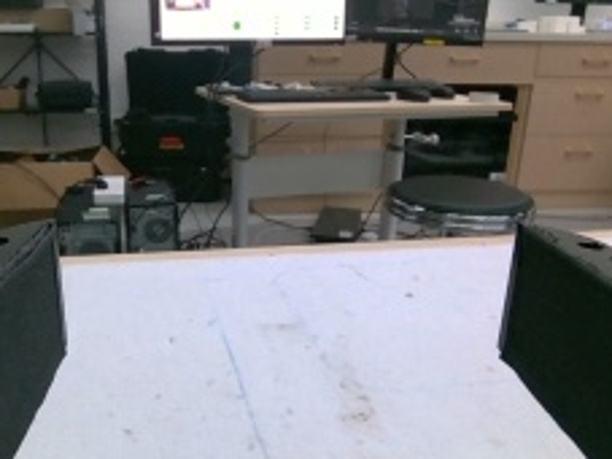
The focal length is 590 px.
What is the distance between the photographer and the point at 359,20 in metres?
1.93

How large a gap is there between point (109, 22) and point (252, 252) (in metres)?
2.78

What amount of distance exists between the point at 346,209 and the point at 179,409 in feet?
8.01

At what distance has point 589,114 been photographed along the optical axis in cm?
297.6

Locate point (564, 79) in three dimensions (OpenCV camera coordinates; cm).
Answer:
(118.8, -69.8, 289.8)

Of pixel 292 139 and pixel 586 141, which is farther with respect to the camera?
pixel 586 141

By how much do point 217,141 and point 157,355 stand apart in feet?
8.30

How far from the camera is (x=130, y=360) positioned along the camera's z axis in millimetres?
330

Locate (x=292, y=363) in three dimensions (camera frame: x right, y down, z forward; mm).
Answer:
(-9, 77, 340)

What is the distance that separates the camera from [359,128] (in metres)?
2.52

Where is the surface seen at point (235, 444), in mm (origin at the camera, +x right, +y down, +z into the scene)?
(-33, 99, 269)

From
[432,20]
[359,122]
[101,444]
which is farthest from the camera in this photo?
[359,122]

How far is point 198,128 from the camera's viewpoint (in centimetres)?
277.6

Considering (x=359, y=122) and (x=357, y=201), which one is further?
(x=357, y=201)

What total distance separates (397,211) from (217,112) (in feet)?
5.41

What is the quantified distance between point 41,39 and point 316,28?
70.66 inches

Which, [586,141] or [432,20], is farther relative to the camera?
[586,141]

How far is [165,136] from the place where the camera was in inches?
109.48

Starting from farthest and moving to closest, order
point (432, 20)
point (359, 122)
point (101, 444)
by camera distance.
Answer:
point (359, 122), point (432, 20), point (101, 444)

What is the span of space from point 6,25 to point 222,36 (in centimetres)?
153.4

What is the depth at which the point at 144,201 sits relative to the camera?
5.601ft

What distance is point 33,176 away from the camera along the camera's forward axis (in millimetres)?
2327

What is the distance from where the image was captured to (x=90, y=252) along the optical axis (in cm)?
147.6
